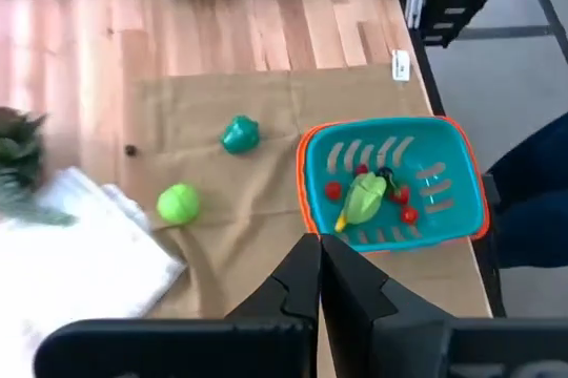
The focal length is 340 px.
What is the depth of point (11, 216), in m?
0.411
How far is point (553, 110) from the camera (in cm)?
176.3
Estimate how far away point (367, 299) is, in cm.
6.5
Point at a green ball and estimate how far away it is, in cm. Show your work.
Location: (178, 206)
Edge pixels: (164, 219), (194, 190)
Size in the image = √((194 − 164)² + (219 − 190)²) = 42 px
Physical size ≈ 5.2 cm
Depth = focal length × physical size ÷ size in the image = 340 × 5.2 ÷ 42 = 42.1 cm
